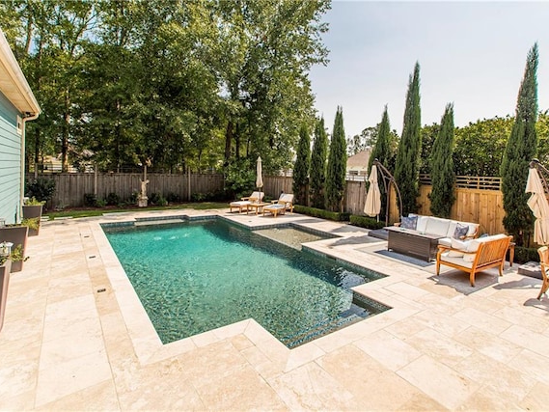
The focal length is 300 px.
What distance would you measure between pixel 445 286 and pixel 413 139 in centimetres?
629

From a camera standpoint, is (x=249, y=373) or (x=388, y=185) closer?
(x=249, y=373)

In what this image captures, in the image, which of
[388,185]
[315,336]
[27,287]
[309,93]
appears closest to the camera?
[315,336]

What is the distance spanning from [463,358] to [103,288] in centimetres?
515

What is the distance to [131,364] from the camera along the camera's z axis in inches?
119

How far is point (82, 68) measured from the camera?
587 inches

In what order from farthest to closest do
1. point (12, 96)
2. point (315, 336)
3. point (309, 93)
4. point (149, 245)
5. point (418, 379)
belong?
point (309, 93) → point (149, 245) → point (12, 96) → point (315, 336) → point (418, 379)

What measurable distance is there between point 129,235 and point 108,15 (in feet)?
40.9

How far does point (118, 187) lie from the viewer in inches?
623

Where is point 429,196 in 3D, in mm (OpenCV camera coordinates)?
(5025, -310, 9480)

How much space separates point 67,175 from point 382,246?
47.2 feet

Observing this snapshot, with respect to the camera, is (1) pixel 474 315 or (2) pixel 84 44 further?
(2) pixel 84 44

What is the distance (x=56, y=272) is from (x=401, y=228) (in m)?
7.83

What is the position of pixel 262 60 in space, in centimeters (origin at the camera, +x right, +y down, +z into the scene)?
(-64, -832, 1715)

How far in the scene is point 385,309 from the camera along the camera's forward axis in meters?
4.46

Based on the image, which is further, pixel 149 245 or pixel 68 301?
pixel 149 245

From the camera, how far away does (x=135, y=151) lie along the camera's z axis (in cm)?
1640

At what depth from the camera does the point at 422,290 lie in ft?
16.3

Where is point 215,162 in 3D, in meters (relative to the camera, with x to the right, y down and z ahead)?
(-4.66, -3.45, 24.07)

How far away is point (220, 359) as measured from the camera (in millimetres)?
3078

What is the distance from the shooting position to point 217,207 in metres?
15.8

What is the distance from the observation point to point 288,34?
17.2 m

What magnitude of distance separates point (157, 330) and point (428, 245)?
18.9 ft
